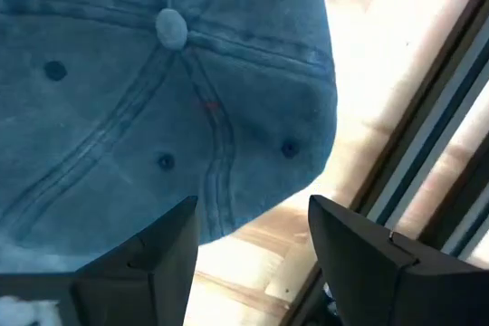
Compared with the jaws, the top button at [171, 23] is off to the left.
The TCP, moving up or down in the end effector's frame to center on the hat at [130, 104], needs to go 3.2 cm up.
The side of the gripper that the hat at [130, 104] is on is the left.
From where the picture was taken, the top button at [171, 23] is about 13.2 cm away.
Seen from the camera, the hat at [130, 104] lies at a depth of 14.1 cm.
